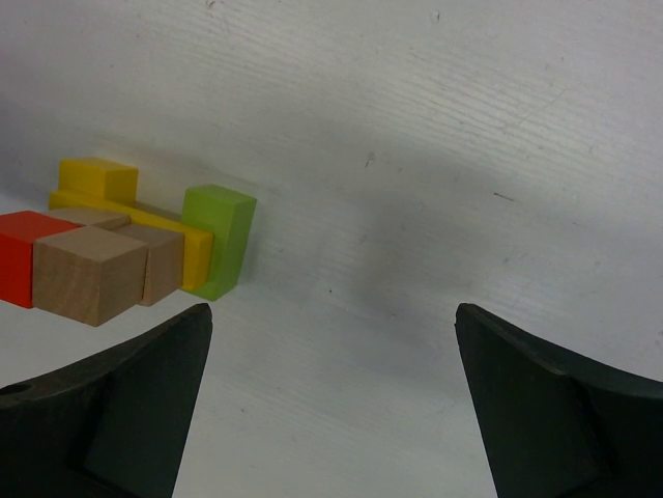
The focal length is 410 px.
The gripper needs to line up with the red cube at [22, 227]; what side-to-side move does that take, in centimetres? left: 10.7 cm
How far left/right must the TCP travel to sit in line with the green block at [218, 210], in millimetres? left: 53 mm
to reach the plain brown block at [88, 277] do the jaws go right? no
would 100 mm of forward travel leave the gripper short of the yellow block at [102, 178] no
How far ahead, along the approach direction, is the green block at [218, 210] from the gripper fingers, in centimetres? 4.9 cm
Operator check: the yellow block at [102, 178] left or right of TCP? left
